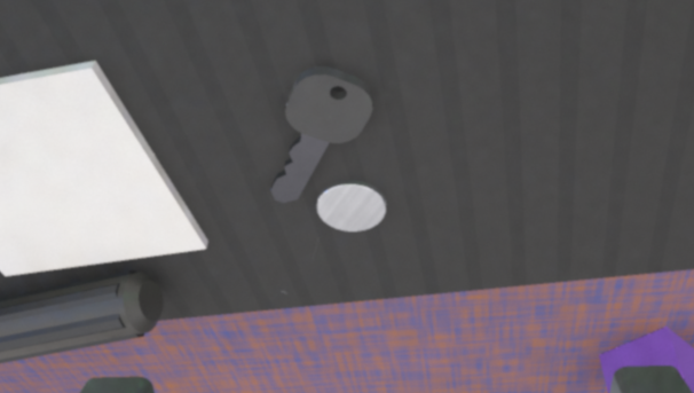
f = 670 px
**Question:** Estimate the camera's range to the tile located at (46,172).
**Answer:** 180 millimetres

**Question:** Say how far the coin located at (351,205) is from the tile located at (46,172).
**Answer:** 80 millimetres

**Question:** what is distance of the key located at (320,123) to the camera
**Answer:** 163 millimetres

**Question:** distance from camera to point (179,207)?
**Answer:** 188 millimetres

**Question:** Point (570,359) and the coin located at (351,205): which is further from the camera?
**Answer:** point (570,359)

